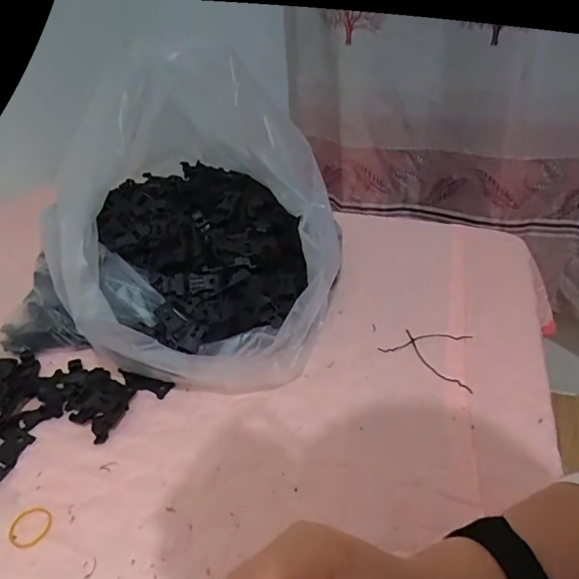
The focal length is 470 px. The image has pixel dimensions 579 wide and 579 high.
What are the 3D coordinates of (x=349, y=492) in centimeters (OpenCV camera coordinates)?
(4.5, 15.0, 34.9)

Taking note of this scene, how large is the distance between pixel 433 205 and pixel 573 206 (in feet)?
0.990

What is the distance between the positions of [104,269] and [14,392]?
0.462 ft

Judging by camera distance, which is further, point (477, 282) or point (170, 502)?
point (477, 282)

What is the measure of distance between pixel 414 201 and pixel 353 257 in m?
0.653

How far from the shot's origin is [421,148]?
42.65 inches

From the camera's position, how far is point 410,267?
578mm

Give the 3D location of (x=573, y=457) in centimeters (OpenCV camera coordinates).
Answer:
(86.2, 51.0, 142.9)

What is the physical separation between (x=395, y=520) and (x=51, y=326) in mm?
376

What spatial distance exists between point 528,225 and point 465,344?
744 millimetres

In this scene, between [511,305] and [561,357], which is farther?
[561,357]

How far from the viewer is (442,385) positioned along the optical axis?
43.4 centimetres

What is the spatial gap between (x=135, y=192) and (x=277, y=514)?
0.402m

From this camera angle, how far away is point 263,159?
47.9 cm

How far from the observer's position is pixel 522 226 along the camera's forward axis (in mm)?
1094

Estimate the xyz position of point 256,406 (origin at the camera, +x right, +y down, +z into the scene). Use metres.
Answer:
(-0.029, 0.103, 0.417)

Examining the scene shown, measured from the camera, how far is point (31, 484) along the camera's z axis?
1.197ft

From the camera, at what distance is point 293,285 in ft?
1.608

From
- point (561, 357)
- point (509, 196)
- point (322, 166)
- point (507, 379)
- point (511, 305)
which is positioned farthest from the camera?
point (561, 357)

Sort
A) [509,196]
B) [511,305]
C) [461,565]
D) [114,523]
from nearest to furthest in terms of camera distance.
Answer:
[461,565] < [114,523] < [511,305] < [509,196]

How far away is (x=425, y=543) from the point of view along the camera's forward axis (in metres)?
0.323

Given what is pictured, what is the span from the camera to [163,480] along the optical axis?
36.4 cm

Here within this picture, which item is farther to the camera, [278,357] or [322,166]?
[322,166]
